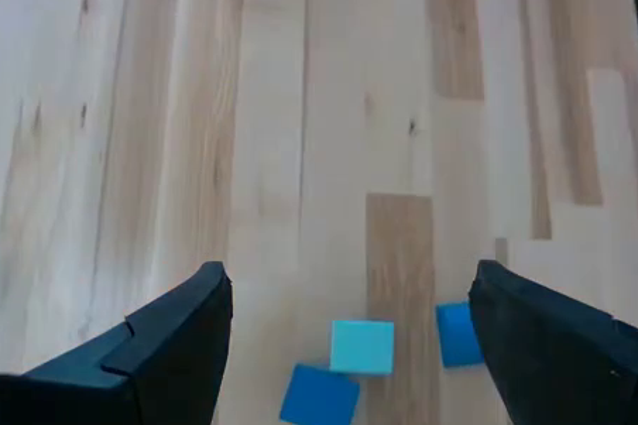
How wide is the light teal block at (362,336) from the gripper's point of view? About 3.5 cm across.
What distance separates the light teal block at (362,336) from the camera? I'd estimate 26.3 cm.
